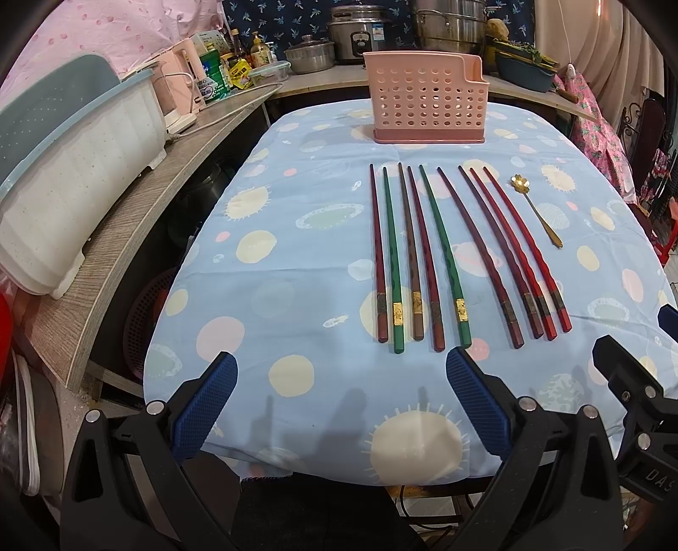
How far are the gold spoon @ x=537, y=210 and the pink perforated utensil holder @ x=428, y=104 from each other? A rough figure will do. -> Straight line: 0.21 meters.
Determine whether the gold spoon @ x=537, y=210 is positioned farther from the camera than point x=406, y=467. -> yes
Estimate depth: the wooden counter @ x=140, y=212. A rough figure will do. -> That's 0.26 meters.
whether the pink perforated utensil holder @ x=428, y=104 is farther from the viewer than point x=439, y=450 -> yes
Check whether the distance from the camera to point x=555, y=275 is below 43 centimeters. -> yes
